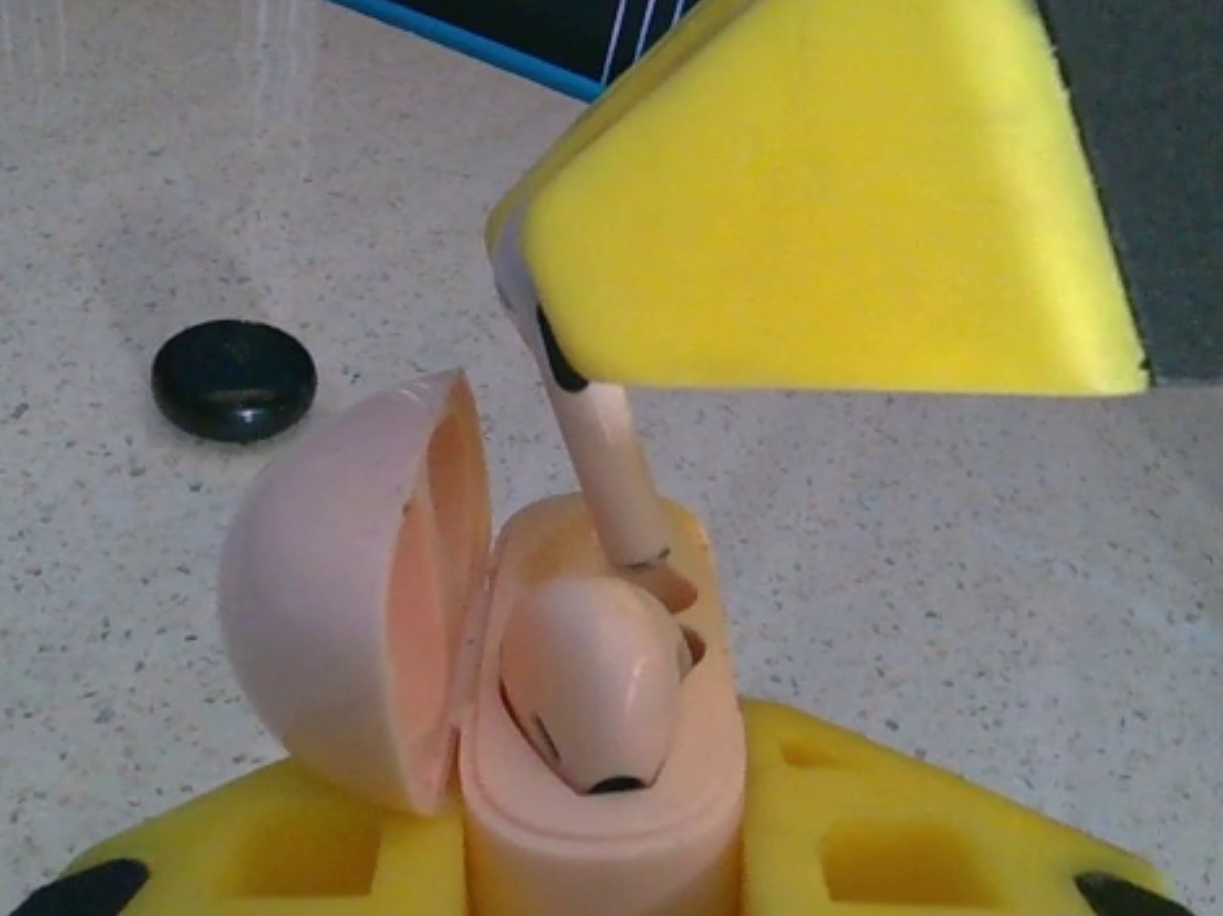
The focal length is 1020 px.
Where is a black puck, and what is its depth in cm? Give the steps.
Pixel: (230, 381)
Edges: (152, 382), (316, 382)
Apparent span = 316 - 152 = 164 px
Real span ≈ 4.8 cm
Distance = focal length × real span / apparent span = 1020 × 4.8 / 164 = 29.9 cm
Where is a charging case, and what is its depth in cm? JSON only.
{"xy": [623, 849], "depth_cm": 6.3}
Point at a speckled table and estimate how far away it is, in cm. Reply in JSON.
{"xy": [22, 157], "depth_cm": 41.7}
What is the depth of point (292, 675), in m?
0.062
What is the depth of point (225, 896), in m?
0.062
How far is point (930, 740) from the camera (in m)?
0.278
